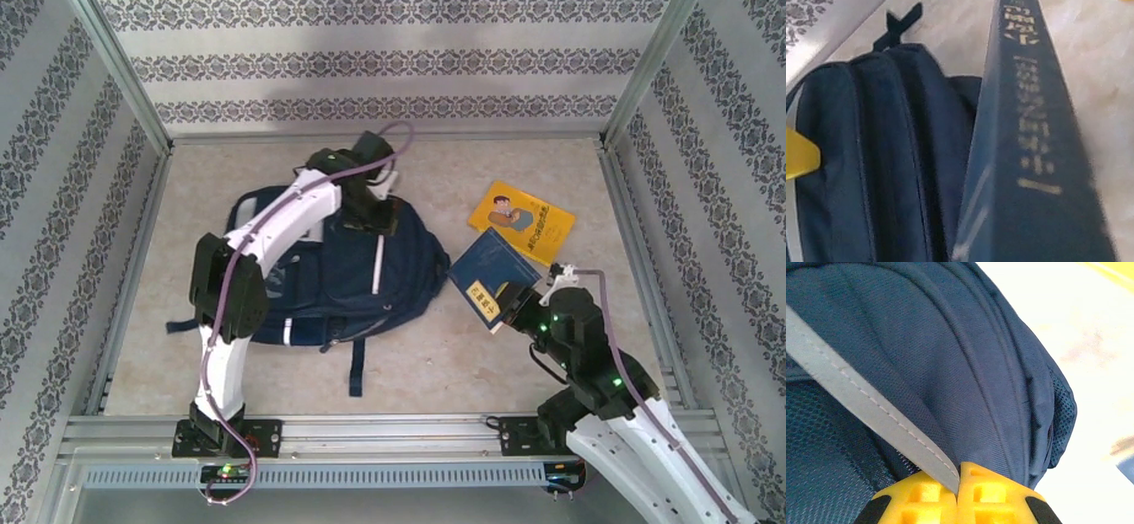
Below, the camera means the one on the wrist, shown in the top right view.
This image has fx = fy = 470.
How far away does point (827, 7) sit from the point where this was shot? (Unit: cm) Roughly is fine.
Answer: Approximately 75 cm
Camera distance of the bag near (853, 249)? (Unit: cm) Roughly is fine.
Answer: Approximately 30 cm
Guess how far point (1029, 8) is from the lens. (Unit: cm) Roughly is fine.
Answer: Approximately 12 cm
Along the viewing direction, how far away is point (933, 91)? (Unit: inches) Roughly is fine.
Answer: Approximately 13 in
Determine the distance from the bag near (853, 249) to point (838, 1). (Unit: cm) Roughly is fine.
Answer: Approximately 53 cm
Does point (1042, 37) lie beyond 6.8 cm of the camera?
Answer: Yes
